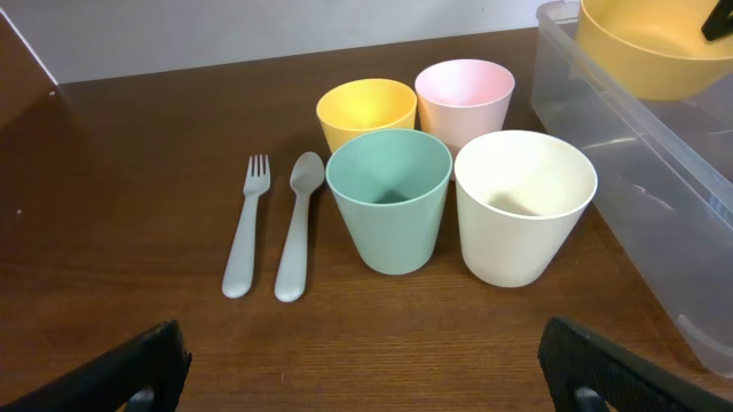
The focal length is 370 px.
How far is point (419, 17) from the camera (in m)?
0.549
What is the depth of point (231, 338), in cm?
25.3
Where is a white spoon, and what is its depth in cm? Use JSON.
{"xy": [309, 173], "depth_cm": 35.8}
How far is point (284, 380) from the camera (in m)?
0.229
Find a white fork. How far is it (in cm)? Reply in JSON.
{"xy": [237, 274], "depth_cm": 28.5}
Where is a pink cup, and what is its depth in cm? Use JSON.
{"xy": [464, 87], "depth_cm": 32.2}
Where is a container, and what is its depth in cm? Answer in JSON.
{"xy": [655, 144], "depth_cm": 20.3}
